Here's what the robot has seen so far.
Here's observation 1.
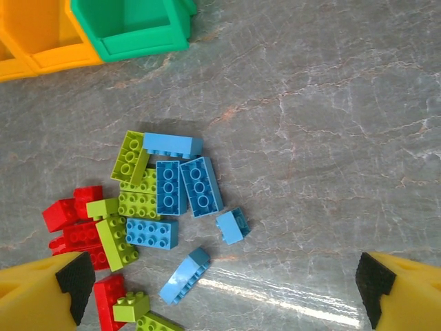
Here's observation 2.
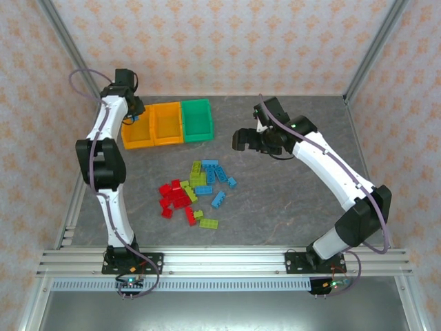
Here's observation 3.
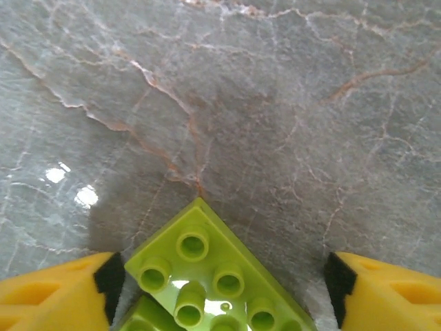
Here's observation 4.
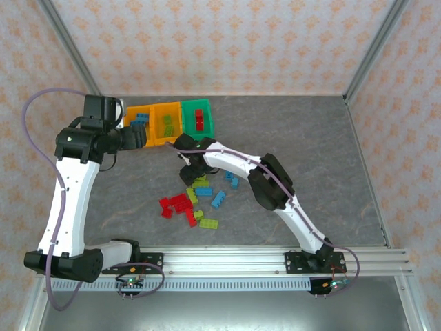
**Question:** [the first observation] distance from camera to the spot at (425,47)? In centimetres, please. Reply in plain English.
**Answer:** From where the picture was taken, the spot at (425,47) is about 25.4 centimeters away.

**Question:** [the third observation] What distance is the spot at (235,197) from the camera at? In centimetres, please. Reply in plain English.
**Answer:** Along the camera's viewing axis, the spot at (235,197) is 8.9 centimeters out.

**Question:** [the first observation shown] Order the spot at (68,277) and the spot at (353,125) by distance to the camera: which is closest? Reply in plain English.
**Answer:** In the depth comparison of the spot at (68,277) and the spot at (353,125), the closer one is the spot at (68,277).

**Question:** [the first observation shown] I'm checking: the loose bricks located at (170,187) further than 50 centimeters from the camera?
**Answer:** No

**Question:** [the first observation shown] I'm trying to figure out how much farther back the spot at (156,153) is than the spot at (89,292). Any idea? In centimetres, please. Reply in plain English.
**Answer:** The offset in depth of the spot at (156,153) relative to the spot at (89,292) is 23.4 centimeters.

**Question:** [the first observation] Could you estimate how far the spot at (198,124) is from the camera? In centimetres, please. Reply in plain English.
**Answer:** The depth of the spot at (198,124) is 33.1 centimeters.

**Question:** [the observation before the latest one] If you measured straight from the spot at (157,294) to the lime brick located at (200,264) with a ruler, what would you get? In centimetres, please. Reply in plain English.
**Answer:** distance from the spot at (157,294) to the lime brick located at (200,264) is roughly 1.8 centimeters

